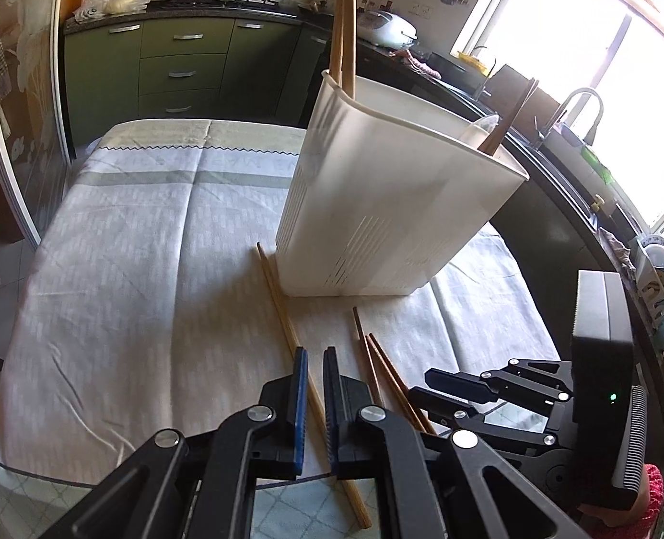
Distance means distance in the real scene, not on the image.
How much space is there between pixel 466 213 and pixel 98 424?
0.275 meters

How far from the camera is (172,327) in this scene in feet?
0.592

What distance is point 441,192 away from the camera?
0.521ft

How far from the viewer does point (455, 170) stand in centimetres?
14.4

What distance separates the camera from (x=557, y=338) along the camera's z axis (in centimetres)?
72.0

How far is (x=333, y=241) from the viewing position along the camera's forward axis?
7.03 inches

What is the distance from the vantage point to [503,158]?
0.183 m

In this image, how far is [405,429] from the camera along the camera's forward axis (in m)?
0.070

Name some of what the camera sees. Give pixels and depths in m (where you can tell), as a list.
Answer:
- pale patterned cloth [124, 258]: 0.195 m
- tap [596, 94]
- white slotted utensil holder [392, 201]: 0.158 m

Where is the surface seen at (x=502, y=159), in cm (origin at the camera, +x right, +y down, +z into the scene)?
(12.8, -8.3, 18.3)

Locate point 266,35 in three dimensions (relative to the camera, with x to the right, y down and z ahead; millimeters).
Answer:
(-325, -1273, 1195)

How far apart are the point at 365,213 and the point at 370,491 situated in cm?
18.1

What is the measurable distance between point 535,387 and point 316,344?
163 millimetres

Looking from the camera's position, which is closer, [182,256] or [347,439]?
[347,439]

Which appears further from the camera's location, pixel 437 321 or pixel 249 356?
pixel 437 321

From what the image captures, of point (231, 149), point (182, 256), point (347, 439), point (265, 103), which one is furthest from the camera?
point (265, 103)

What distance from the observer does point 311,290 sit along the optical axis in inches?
8.89

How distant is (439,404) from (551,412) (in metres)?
0.079
